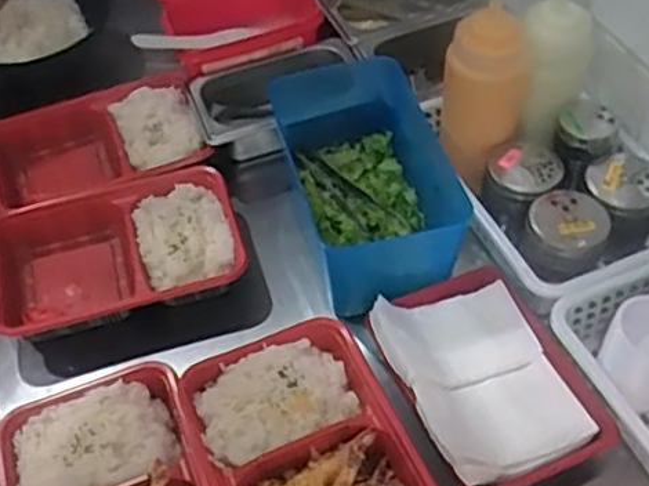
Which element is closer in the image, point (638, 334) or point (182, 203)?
point (638, 334)

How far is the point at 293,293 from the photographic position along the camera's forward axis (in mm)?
712

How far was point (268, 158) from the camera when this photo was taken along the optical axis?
2.625 ft

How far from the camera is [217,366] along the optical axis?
60.9 cm

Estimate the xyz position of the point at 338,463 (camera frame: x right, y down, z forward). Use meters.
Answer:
(0.010, 0.155, 0.562)

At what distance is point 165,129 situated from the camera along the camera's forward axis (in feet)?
2.592

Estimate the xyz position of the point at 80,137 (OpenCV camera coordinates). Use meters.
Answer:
(-0.259, -0.112, 0.829)

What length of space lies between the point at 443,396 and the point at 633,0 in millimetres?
371

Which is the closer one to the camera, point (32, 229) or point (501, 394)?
point (501, 394)

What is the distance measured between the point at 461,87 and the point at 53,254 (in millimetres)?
403

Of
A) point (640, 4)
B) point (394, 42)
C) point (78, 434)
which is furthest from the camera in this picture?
point (394, 42)

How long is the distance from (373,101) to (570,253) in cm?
24.3

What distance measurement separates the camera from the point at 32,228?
0.720m

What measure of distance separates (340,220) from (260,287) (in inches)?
3.79

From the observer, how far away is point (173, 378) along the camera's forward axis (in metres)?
0.596

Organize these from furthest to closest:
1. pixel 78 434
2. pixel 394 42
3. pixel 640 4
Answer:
pixel 394 42, pixel 640 4, pixel 78 434

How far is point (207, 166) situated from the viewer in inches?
29.01

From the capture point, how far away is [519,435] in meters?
0.592

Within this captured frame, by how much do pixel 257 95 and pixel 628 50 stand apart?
34.0cm

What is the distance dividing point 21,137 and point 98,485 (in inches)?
16.23

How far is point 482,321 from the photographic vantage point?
65.3 cm

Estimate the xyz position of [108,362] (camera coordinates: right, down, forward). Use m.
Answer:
(-0.187, 0.103, 0.676)

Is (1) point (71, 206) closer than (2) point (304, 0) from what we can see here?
Yes
